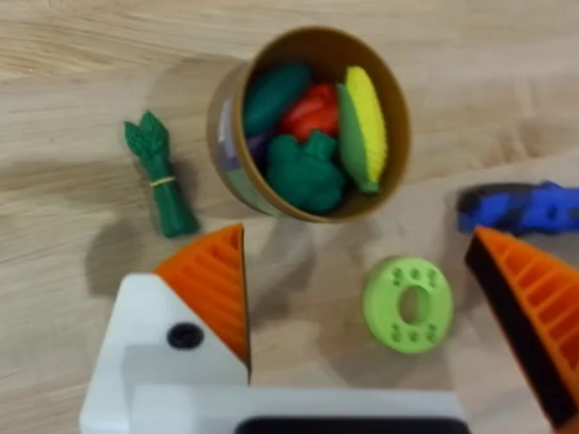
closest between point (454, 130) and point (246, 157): Point (246, 157)
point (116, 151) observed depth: 14.5 inches
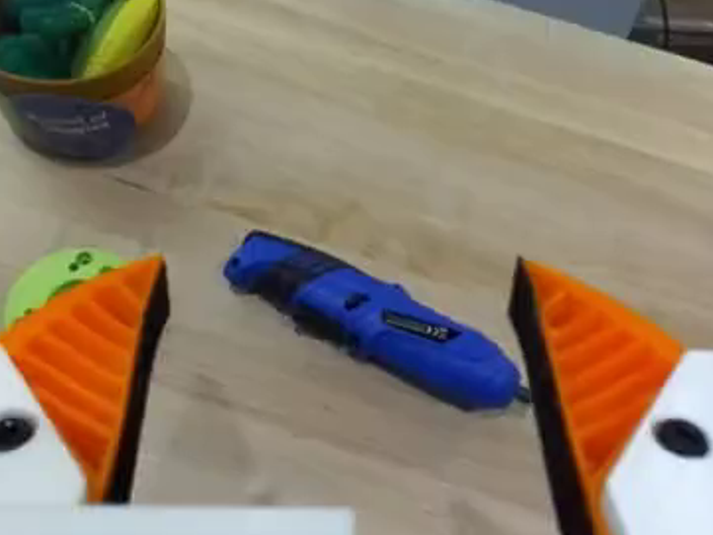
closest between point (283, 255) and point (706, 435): Point (706, 435)
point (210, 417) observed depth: 18.9 inches
